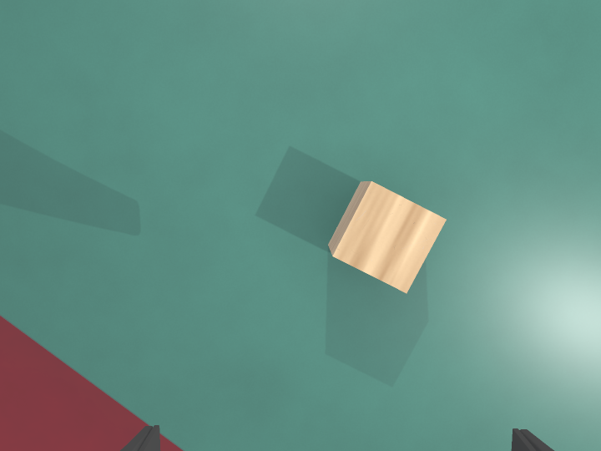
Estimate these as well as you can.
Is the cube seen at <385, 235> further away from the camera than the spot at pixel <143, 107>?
No.

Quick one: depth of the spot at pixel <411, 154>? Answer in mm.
Its depth is about 228 mm.

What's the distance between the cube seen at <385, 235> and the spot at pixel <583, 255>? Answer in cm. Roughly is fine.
Looks like 12 cm.

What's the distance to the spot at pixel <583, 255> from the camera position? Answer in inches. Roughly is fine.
Roughly 9 in from the viewpoint.

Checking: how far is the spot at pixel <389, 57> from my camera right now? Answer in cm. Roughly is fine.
Maybe 22 cm.

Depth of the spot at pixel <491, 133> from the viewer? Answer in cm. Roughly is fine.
It's about 23 cm away.

